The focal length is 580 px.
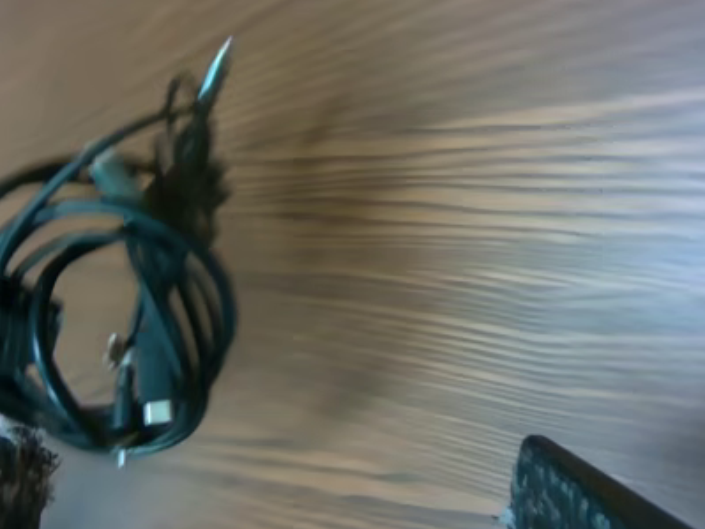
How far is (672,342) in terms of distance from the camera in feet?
0.707

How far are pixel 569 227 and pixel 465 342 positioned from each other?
0.213 feet

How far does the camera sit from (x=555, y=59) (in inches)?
9.51

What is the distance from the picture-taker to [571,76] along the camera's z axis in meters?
0.238

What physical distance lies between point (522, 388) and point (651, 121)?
11.3 centimetres

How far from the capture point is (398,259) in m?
0.281

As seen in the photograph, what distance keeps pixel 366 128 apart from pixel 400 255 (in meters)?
0.068

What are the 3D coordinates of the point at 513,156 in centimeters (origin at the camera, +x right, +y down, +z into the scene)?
(6.7, -4.6, 25.1)

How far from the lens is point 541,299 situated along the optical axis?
242 mm

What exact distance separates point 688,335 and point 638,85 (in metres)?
0.092

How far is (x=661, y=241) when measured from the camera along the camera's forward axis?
0.716 ft

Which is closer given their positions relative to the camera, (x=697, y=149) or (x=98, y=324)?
(x=697, y=149)

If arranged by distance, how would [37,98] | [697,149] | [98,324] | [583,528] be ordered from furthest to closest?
[37,98]
[98,324]
[697,149]
[583,528]

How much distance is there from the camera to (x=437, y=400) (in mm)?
267

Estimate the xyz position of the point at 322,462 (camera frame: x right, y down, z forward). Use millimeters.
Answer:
(-16, 104, 303)

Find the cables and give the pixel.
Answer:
(131, 312)

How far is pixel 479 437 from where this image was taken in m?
0.255

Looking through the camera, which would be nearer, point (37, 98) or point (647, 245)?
point (647, 245)
